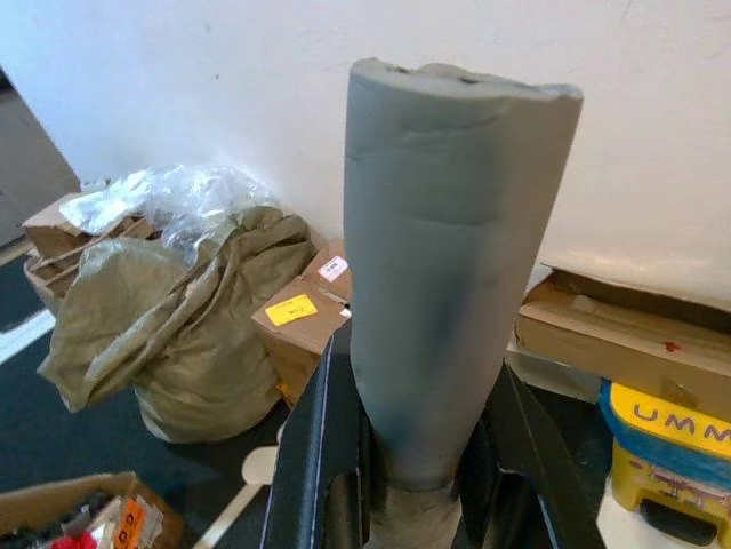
How far does the camera sit from the spot at pixel x=224, y=30?
(A) 173.4 centimeters (B) 326.4 centimeters (C) 92.1 centimeters
(C)
How far does the camera sit from the spot at pixel x=59, y=375?
(A) 27.4 centimeters (B) 176.8 centimeters (C) 95.0 centimeters (D) 51.0 centimeters
(C)
How far does the camera sit from the spot at pixel x=66, y=212?
(A) 71.2 centimeters (B) 128.8 centimeters
(B)
How far does the camera sit from the spot at pixel x=157, y=233?
(A) 220.3 centimeters (B) 70.2 centimeters (C) 124.4 centimeters (D) 39.6 centimeters
(C)
How far does the camera sit from the spot at pixel x=450, y=17?
(A) 140.3 centimeters (B) 65.7 centimeters
(B)
How far does the camera sit from the spot at pixel x=556, y=20?
(A) 58.3 centimeters (B) 124.9 centimeters
(A)
Where along the depth axis is the spot at pixel x=276, y=372, counting from the camera?
(A) 70.1 centimeters (B) 160.6 centimeters (C) 106.1 centimeters
(C)
I'd like to know the distance between the spot at pixel x=556, y=20 and the spot at pixel x=450, y=17.
(A) 49.0 centimeters (B) 27.0 centimeters (C) 14.8 centimeters
(C)
